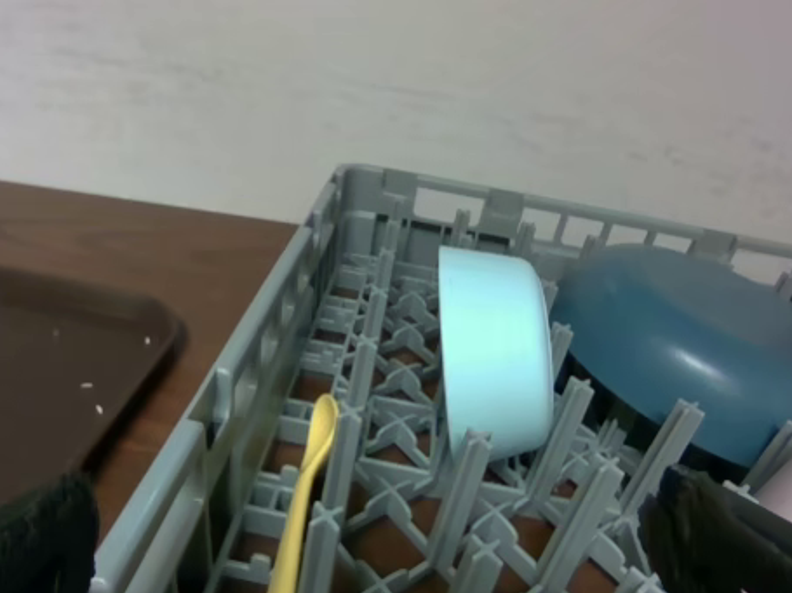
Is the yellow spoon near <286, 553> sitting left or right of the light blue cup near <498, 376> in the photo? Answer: left
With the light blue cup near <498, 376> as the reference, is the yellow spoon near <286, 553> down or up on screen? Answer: down
